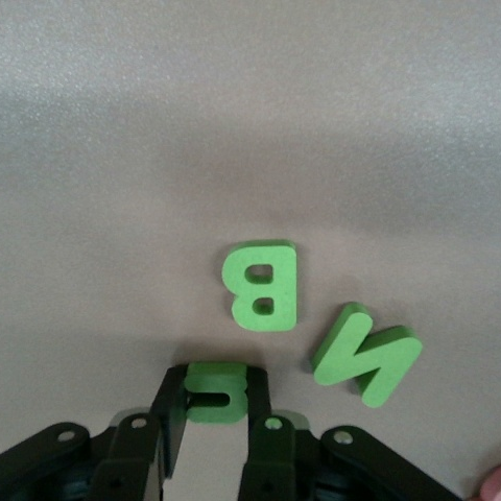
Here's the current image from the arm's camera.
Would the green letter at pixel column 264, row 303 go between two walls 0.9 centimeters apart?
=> No
